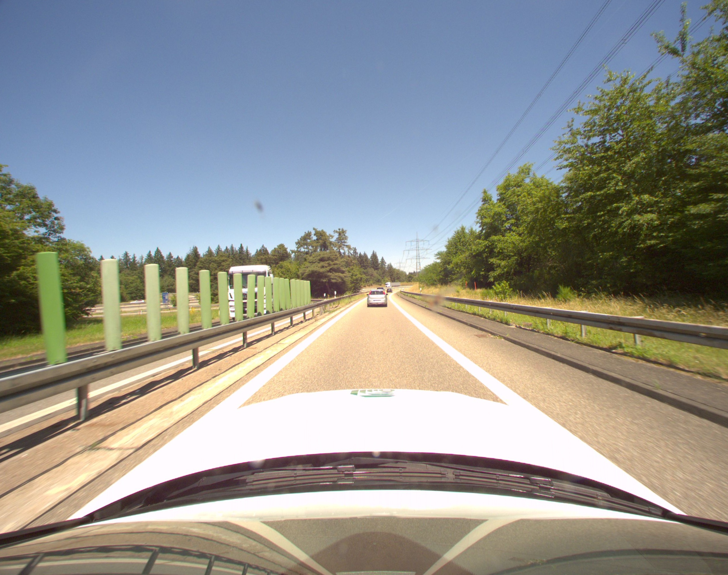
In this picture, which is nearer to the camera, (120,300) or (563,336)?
(120,300)

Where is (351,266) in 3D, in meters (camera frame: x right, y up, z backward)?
(-4.21, 4.54, -64.27)

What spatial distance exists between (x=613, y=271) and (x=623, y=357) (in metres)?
11.4

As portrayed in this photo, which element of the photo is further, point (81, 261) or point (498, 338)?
point (81, 261)

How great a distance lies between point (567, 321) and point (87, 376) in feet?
29.3

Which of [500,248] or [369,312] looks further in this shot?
[500,248]

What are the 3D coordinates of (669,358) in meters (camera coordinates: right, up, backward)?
(4.93, -1.18, -4.48)

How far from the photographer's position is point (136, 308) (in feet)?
261

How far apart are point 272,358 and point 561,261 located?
56.7 feet

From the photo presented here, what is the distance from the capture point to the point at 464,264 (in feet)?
134

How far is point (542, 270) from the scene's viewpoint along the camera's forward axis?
21.5 meters

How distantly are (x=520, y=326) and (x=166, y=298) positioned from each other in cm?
8673

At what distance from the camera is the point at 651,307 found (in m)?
9.65

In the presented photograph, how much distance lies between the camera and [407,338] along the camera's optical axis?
8106 mm

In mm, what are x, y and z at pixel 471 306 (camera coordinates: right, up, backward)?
(5526, -1082, -14721)

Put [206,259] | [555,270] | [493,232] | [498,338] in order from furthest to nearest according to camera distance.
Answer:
[206,259] > [493,232] > [555,270] > [498,338]

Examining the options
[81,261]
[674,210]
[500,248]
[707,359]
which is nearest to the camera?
[707,359]

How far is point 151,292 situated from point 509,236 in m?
27.6

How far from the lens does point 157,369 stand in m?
5.52

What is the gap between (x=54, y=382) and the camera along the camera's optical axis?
2.88 meters

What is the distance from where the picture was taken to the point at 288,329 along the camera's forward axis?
10.4m

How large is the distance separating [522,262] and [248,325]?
90.9 ft

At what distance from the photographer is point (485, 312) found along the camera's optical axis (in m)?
12.5
